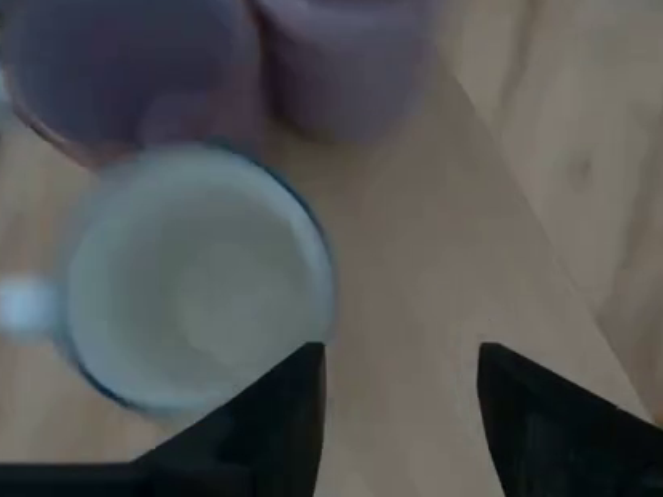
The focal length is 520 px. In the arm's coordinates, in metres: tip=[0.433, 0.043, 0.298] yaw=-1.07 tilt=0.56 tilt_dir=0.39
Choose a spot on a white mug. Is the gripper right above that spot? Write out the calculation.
White mug: pixel (196, 297)
Spot straight below the gripper: (363, 383)
Error right in the picture ≈ -0.058 m
Error up in the picture ≈ 0.025 m
Picture right, in the arm's axes = (cos(yaw), sin(yaw)) = (cos(-1.07), sin(-1.07)) = (0.480, -0.877)
Picture up, in the arm's axes = (-sin(yaw), cos(yaw)) = (0.877, 0.480)
Move = error right × picture right + error up × picture up = -0.058 × (0.480, -0.877) + 0.025 × (0.877, 0.480) = (-0.006, 0.063) m
Target = tip + move = (0.433, 0.043) + (-0.006, 0.063) = (0.427, 0.106) m
Distance to move = √((-0.006)² + 0.063²) = 0.063 m
Lined up (within 0.02 m)? 0.063 ≥ 0.02, so no
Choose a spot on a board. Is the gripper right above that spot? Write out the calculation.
Board: pixel (457, 276)
Spot straight below the gripper: (363, 383)
Error right in the picture ≈ 0.050 m
Error up in the picture ≈ 0.056 m
Picture right, in the arm's axes = (cos(yaw), sin(yaw)) = (cos(-1.07), sin(-1.07)) = (0.480, -0.877)
Picture up, in the arm's axes = (-sin(yaw), cos(yaw)) = (0.877, 0.480)
Move = error right × picture right + error up × picture up = 0.050 × (0.480, -0.877) + 0.056 × (0.877, 0.480) = (0.073, -0.017) m
Target = tip + move = (0.433, 0.043) + (0.073, -0.017) = (0.506, 0.026) m
Distance to move = √(0.073² + (-0.017)²) = 0.075 m
Lined up (within 0.02 m)? 0.075 ≥ 0.02, so no
